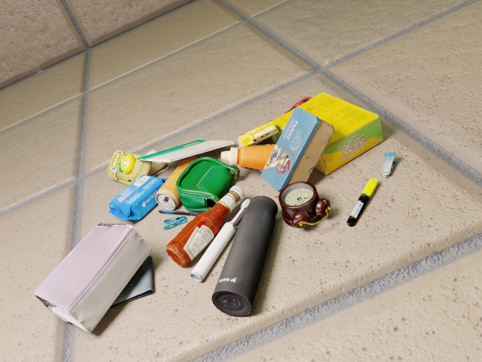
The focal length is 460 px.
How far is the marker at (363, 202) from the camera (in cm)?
86.5
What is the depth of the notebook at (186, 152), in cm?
118.8
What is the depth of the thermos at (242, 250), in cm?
84.2
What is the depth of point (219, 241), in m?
0.909
